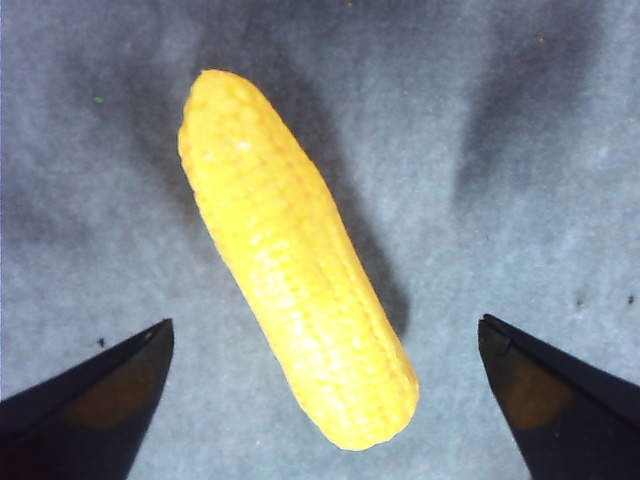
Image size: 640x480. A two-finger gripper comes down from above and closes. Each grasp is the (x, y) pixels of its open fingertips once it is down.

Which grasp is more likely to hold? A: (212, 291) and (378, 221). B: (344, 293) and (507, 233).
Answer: A

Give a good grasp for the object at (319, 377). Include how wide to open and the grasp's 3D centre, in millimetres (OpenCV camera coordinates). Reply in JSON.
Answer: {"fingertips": [[216, 294], [374, 218]], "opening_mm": 61, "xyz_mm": [-11, 6, 158]}

